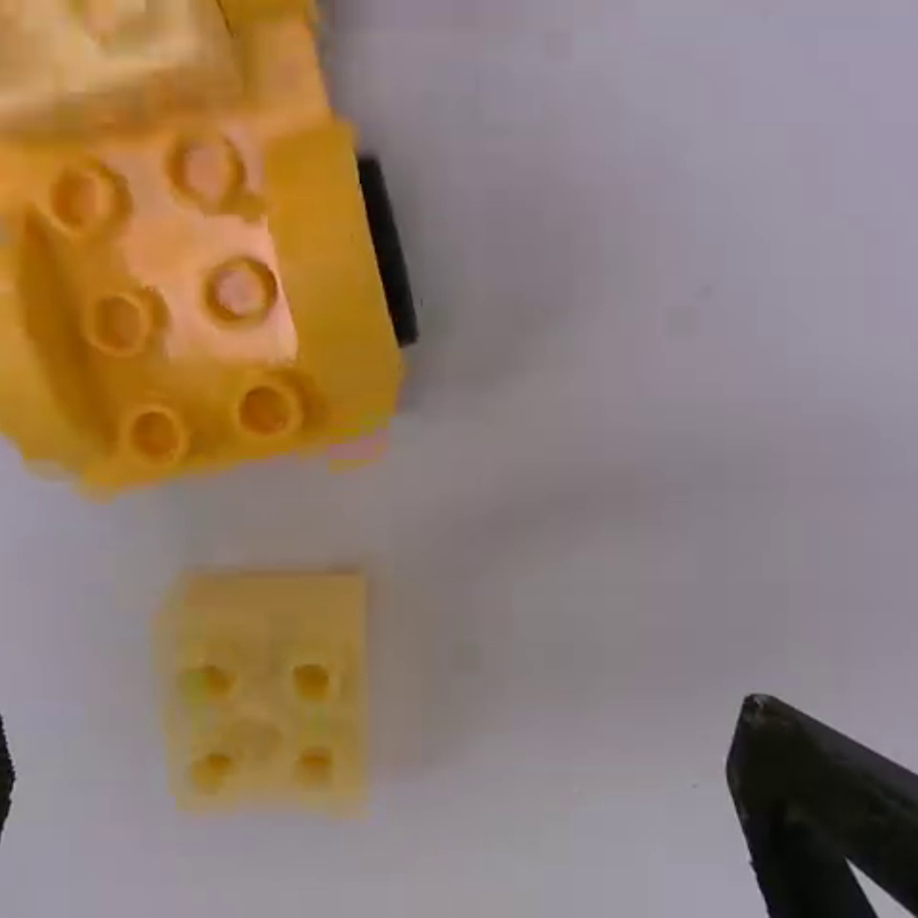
> Please check if the loose pale yellow four-stud brick at [266, 691]'s width goes beyond 0.019 m.
Yes
> Of the loose pale yellow four-stud brick at [266, 691] and the car at [178, 326], which lies nearer to the camera? Reply in plain English.
The car, it seems.
